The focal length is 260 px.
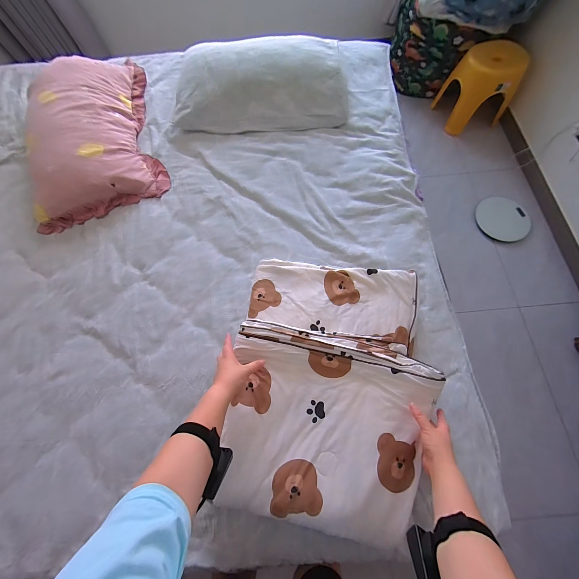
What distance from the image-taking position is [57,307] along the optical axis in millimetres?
801

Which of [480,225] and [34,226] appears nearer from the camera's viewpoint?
[34,226]

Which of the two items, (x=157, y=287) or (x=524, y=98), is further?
(x=524, y=98)

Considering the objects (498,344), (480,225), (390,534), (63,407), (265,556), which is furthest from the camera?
(480,225)

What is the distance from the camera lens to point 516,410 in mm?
1205

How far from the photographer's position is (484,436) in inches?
25.71

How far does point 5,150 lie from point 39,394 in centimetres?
97.9

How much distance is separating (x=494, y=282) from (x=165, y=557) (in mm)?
1650

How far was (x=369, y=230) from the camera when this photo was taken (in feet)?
2.73

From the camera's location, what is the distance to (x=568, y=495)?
3.490 ft

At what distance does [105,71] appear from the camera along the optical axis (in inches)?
41.35

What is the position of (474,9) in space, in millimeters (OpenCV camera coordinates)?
(914, -1382, 1281)

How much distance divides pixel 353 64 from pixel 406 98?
42.97 inches

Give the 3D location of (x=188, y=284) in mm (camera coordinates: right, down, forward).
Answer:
(-314, -16, 803)

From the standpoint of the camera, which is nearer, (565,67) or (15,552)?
(15,552)

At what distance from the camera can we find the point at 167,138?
3.272ft

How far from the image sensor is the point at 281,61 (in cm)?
92.3

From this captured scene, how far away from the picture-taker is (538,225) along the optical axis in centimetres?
141.1

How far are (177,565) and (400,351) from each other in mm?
529

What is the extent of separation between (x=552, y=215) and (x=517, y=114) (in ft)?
2.28

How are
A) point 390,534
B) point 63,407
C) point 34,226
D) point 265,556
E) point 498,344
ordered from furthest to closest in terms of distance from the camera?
point 498,344 > point 34,226 > point 63,407 > point 265,556 > point 390,534

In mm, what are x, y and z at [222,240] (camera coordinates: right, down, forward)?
(-218, -160, 847)

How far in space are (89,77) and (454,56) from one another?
6.511ft
